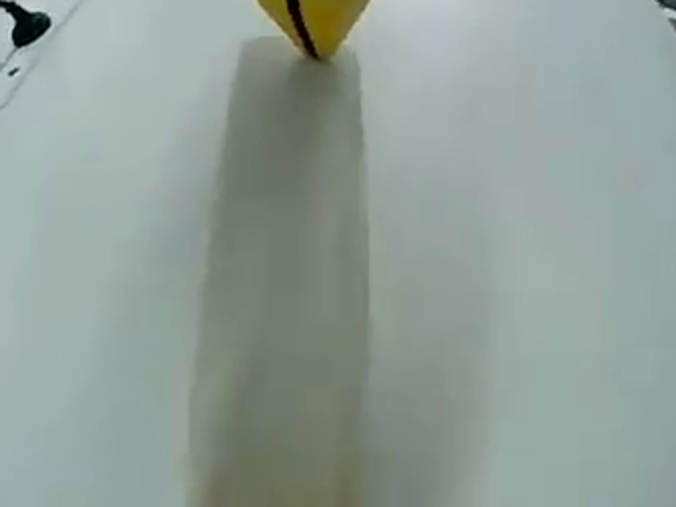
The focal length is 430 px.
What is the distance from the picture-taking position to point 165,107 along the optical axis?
208 millimetres

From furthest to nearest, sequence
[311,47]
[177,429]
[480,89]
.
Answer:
[480,89], [311,47], [177,429]

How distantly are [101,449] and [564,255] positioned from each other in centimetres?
21.8

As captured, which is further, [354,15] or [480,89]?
[480,89]

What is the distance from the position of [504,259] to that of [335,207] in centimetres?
7.6

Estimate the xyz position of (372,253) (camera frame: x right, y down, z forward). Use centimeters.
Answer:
(1.4, 0.0, 17.3)

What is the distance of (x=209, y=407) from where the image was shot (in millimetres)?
145

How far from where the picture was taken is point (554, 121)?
0.211 metres

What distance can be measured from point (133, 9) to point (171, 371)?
0.273 metres

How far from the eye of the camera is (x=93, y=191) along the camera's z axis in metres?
0.186

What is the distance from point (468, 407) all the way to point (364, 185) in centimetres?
10.2

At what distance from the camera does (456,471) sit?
0.453 feet

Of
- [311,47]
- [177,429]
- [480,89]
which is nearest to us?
[177,429]

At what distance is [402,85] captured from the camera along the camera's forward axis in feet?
0.705

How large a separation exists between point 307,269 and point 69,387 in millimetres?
114

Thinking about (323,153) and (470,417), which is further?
(323,153)

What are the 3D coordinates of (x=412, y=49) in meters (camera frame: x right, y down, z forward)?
(0.046, -0.122, 0.229)

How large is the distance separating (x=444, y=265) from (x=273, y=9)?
12.9 centimetres

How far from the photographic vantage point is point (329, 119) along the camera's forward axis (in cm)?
19.7

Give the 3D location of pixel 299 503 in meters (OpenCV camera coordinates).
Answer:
(-0.012, 0.089, 0.132)

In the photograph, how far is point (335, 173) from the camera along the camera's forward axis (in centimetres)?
18.5

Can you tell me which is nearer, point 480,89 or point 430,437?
point 430,437

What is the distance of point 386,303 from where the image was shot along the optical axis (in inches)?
6.47
